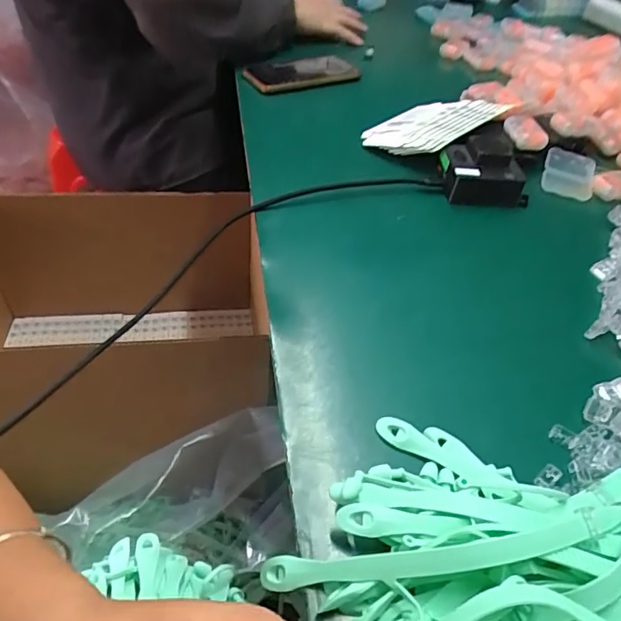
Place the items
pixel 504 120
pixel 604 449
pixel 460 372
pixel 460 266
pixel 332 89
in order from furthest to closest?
pixel 332 89, pixel 504 120, pixel 460 266, pixel 460 372, pixel 604 449

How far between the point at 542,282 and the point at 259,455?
37.8 centimetres

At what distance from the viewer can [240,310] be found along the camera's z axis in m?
1.09

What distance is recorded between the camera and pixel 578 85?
25.69 inches

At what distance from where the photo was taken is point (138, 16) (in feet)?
2.57

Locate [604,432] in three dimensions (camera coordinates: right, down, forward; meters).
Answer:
(0.203, 0.084, 0.352)

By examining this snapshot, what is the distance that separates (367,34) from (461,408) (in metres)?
0.63

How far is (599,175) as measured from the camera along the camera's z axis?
0.57 m

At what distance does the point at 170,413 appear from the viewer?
2.399 ft

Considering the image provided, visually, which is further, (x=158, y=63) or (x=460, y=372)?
(x=158, y=63)

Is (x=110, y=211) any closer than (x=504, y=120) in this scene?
No

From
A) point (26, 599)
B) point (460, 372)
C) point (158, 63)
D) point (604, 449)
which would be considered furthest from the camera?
point (158, 63)

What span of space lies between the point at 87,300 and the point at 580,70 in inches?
36.66

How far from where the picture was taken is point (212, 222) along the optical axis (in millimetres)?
882

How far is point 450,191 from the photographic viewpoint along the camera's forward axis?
1.713 ft

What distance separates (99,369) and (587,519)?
60.3cm

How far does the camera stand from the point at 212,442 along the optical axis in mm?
618

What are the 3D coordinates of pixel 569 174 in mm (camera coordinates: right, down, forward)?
(295, -154, 577)

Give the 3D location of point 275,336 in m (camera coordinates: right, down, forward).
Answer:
(-0.027, 0.020, 0.391)

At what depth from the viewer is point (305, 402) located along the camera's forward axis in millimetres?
355

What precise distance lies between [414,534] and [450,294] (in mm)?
221

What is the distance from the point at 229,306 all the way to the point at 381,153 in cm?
58.8

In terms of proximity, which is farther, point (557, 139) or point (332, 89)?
point (332, 89)
